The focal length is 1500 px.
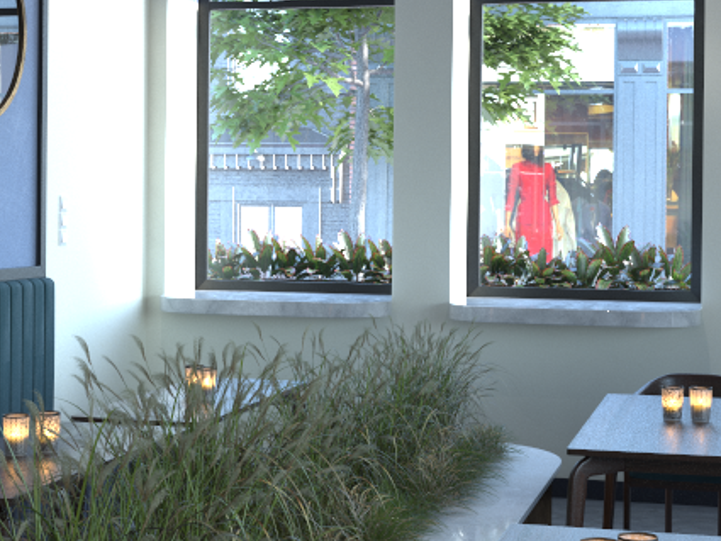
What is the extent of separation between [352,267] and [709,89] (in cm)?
227

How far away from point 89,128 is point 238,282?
1553 millimetres

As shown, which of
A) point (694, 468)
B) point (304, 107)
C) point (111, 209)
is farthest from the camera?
point (304, 107)

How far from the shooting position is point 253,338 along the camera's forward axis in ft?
27.1

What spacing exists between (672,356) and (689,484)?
1.65 m

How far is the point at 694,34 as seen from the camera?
26.5 ft

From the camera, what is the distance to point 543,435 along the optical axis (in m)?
7.88

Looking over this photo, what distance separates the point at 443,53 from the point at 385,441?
3498mm

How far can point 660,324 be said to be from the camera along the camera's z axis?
24.4 ft

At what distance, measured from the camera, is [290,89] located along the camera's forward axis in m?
8.66

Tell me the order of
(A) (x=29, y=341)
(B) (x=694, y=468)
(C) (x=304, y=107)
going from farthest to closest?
(C) (x=304, y=107) > (A) (x=29, y=341) > (B) (x=694, y=468)

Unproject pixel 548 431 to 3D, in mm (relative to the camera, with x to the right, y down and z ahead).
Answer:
(981, 837, 7872)

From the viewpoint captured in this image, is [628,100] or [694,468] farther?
[628,100]

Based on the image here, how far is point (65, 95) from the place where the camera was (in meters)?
7.33

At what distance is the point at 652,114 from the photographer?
816cm

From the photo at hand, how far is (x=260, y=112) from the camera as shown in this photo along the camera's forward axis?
8714mm

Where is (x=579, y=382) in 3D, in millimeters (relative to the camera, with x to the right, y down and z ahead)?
(1134, 578, 7823)

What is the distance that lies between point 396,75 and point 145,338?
6.65ft

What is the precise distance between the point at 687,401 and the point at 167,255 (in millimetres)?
3481

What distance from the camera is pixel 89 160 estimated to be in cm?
762

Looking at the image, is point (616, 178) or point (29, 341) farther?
point (616, 178)

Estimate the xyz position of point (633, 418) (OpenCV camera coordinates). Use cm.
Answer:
(98, 53, 542)
